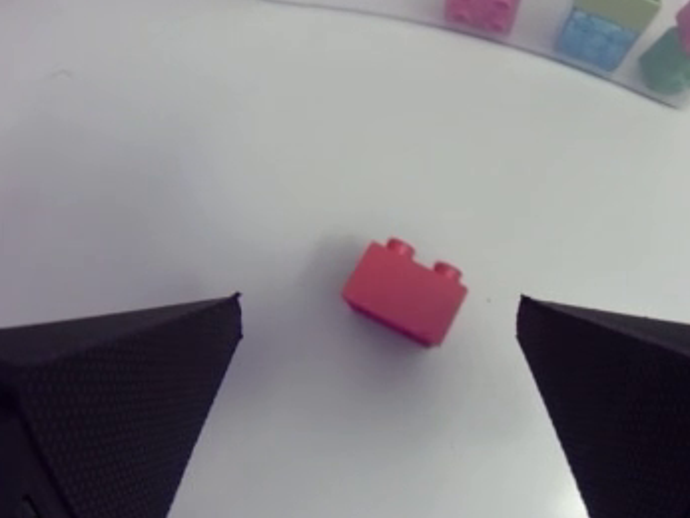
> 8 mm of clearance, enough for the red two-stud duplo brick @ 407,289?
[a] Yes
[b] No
b
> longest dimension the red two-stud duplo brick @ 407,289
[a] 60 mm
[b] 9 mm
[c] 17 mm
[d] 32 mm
d
